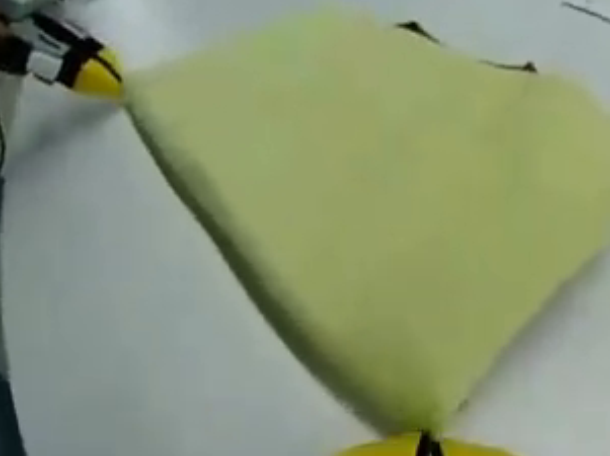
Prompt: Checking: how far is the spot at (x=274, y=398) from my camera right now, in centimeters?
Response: 14.5 centimeters

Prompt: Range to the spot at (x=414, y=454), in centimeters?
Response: 9.3 centimeters

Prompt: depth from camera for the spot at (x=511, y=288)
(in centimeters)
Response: 14.2 centimeters

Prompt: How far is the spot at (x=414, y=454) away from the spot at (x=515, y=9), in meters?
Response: 0.422 meters

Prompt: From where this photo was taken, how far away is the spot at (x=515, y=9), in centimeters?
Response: 35.5 centimeters

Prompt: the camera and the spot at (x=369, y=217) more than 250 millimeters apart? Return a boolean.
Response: False

